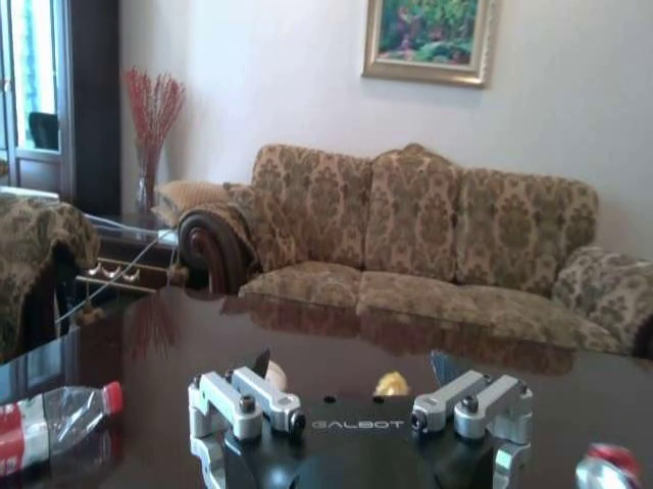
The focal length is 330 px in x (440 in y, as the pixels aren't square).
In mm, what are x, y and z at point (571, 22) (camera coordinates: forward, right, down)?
(2093, 1535, -1076)

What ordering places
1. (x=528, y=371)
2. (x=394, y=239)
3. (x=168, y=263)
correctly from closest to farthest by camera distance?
(x=528, y=371), (x=168, y=263), (x=394, y=239)

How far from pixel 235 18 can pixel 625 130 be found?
266.0 cm

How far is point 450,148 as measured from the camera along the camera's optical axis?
225.5 centimetres

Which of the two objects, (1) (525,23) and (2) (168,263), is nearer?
(2) (168,263)

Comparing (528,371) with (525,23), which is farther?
(525,23)

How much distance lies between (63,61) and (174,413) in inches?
93.19

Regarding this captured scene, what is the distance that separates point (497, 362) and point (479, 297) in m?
0.85

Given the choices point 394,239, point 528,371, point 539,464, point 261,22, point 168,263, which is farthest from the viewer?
point 261,22

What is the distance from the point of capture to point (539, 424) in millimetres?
631

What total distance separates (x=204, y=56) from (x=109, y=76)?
0.69 metres

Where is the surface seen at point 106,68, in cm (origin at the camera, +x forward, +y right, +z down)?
(235.6, -159.8, -96.8)

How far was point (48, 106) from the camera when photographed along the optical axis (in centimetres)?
219.0

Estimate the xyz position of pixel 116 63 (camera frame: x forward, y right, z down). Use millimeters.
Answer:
(2443, -1580, -1031)

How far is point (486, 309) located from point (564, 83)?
143.2cm

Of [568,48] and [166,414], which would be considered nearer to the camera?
[166,414]

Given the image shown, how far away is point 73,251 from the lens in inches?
46.51

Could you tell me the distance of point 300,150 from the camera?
83.44 inches

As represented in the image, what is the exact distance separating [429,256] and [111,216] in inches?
84.26

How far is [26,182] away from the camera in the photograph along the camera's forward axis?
217.8 centimetres

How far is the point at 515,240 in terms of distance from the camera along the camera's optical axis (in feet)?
6.24

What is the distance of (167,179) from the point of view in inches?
99.42

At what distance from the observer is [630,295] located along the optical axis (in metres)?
1.40
